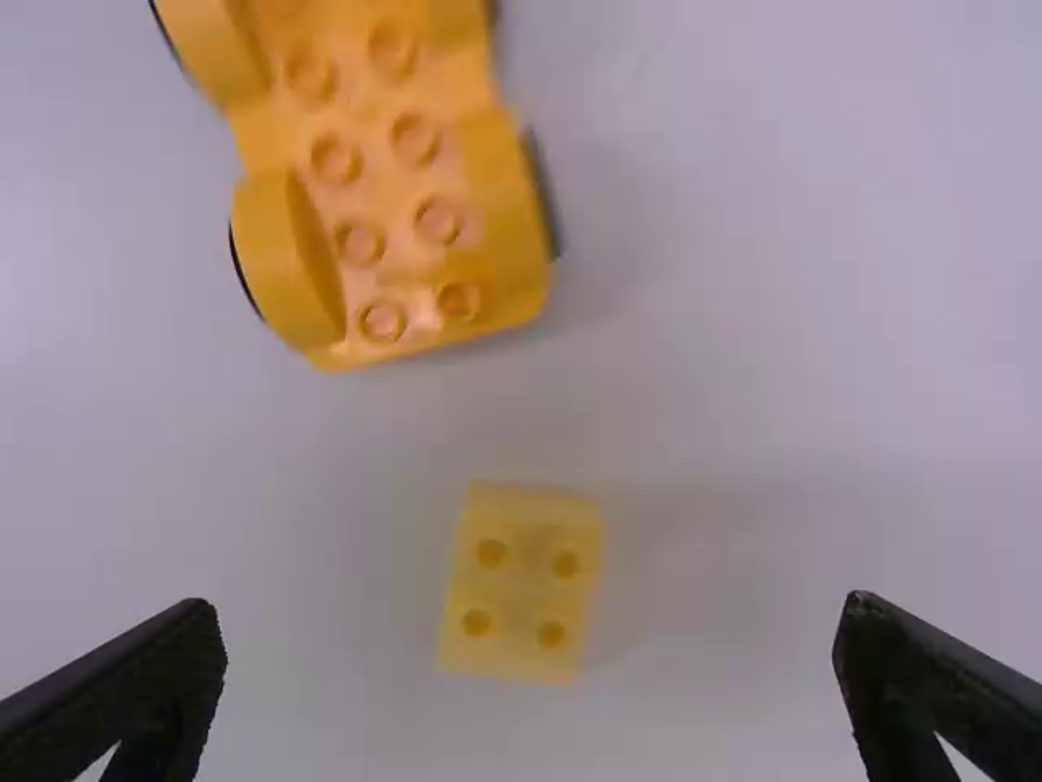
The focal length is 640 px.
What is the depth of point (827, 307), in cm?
15.3
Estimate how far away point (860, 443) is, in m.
0.159
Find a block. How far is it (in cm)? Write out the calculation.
Pixel: (518, 584)
Opposite edges: (508, 678), (538, 490)
Size in the image = √((538 − 508)² + (678 − 490)²) = 190 px
Real size ≈ 4.5 cm
Depth = focal length × real size / size in the image = 640 × 4.5 / 190 = 15.2 cm
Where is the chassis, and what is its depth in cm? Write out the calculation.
Pixel: (373, 212)
Opposite edges: (235, 191), (511, 112)
Size in the image = √((511 − 235)² + (191 − 112)²) = 287 px
Real size ≈ 5.4 cm
Depth = focal length × real size / size in the image = 640 × 5.4 / 287 = 12.0 cm
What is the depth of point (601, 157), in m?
0.146
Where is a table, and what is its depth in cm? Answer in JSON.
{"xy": [782, 487], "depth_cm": 16.0}
